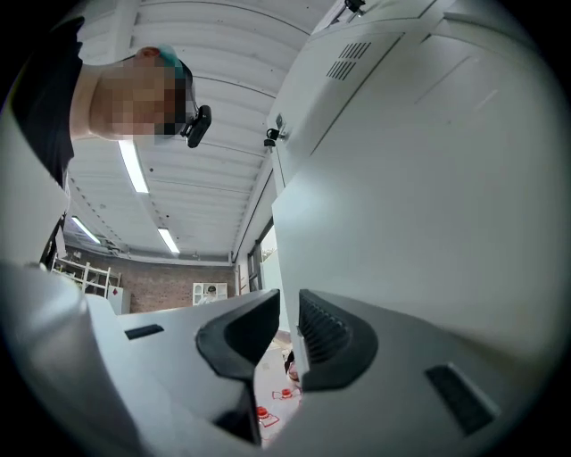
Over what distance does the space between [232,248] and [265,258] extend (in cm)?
180.9

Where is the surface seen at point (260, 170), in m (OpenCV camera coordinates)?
(-0.392, -0.770, 1.822)

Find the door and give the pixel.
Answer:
[419, 178]

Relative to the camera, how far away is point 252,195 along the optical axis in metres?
2.12

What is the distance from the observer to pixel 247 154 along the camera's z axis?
1637 mm

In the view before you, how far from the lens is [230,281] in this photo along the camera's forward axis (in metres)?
4.10

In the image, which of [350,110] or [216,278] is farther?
[216,278]

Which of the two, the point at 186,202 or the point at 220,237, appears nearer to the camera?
the point at 186,202

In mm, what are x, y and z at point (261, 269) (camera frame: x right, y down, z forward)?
(-589, 976, 2863)

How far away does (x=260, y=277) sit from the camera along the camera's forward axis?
2882mm

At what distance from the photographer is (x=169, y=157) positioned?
132.4 centimetres

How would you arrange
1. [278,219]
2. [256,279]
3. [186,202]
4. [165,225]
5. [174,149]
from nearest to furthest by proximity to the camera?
[278,219]
[174,149]
[186,202]
[165,225]
[256,279]

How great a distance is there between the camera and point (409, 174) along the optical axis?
2.42 inches

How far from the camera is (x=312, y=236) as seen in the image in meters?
0.14

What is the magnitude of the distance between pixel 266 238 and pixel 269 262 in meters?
0.57

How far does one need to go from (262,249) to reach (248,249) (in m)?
0.92

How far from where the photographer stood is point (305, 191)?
0.16 meters
